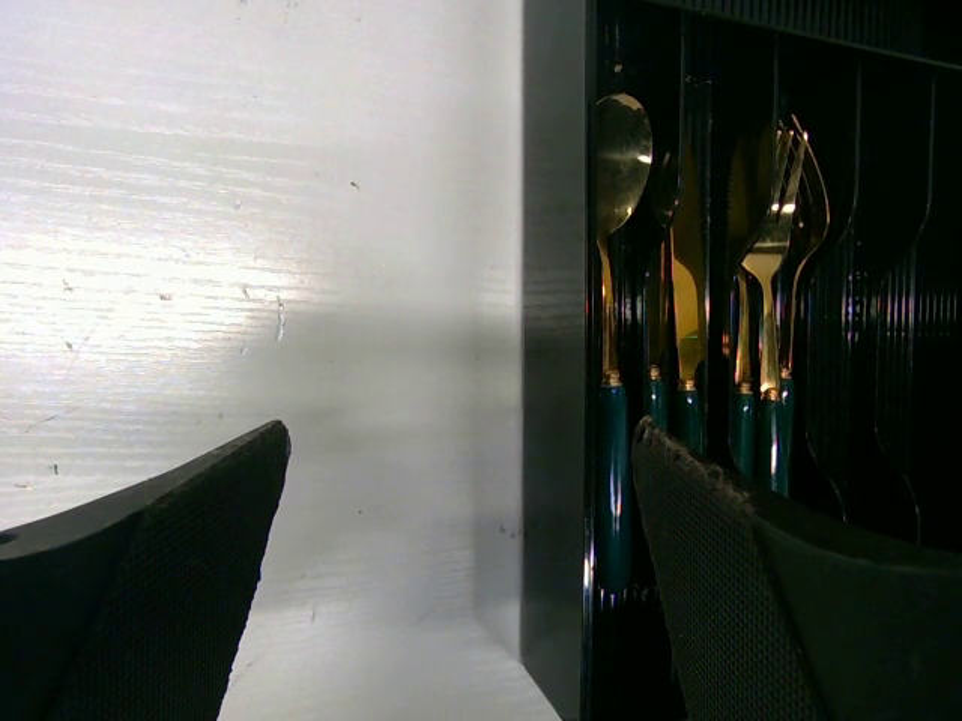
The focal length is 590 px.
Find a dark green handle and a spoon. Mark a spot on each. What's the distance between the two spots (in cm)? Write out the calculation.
Dark green handle: pixel (617, 499), depth ≈ 22.1 cm
Spoon: pixel (623, 128), depth ≈ 19.9 cm
Offset in the image plane ≈ 13.0 cm
Depth offset = 22.1 − 19.9 = 2.2 cm
Total distance = √(offset in the image plane² + depth offset²) = √(13.0² + 2.2²) = 13.2 cm
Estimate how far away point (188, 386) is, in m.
0.191
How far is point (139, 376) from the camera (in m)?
0.186
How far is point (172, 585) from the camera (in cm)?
9.2
